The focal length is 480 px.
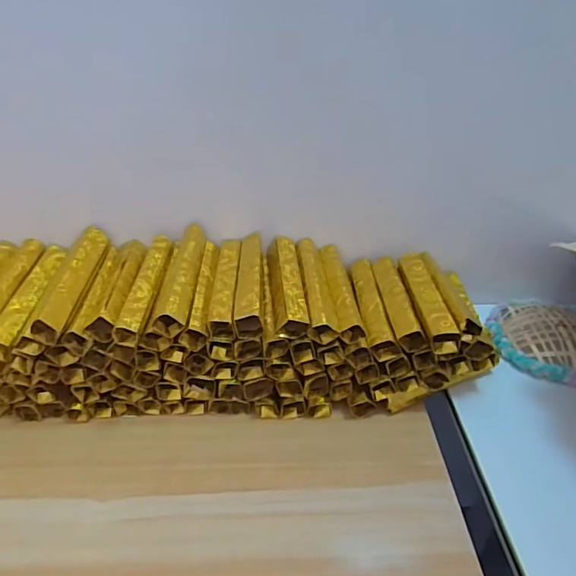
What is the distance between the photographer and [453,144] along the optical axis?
849 mm

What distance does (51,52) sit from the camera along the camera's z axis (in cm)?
49.2

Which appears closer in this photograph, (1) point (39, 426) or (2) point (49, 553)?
(2) point (49, 553)

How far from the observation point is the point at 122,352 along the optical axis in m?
0.398

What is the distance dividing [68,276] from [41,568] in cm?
21.8

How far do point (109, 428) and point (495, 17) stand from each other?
2.580ft

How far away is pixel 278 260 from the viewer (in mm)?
458

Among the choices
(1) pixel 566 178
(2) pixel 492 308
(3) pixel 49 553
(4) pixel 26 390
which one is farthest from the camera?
(1) pixel 566 178

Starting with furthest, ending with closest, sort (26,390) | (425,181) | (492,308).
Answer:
1. (425,181)
2. (492,308)
3. (26,390)

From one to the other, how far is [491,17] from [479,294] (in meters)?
0.444

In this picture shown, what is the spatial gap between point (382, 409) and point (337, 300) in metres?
0.115

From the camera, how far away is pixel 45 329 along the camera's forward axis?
37.2 cm

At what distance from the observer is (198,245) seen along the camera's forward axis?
456 mm

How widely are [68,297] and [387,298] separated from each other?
11.08 inches

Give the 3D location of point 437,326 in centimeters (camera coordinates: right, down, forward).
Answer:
(12.6, 3.2, 40.2)

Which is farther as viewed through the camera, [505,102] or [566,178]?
[505,102]

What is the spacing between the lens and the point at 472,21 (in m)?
0.764

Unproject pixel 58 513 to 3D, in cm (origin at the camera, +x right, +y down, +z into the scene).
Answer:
(-17.6, 17.3, 36.4)

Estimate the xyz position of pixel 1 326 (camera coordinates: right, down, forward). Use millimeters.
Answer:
(-235, 31, 390)

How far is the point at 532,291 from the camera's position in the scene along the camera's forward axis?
758mm

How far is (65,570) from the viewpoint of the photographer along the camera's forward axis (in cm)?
33.3

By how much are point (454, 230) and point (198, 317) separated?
627 millimetres

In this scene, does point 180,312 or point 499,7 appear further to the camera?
point 499,7
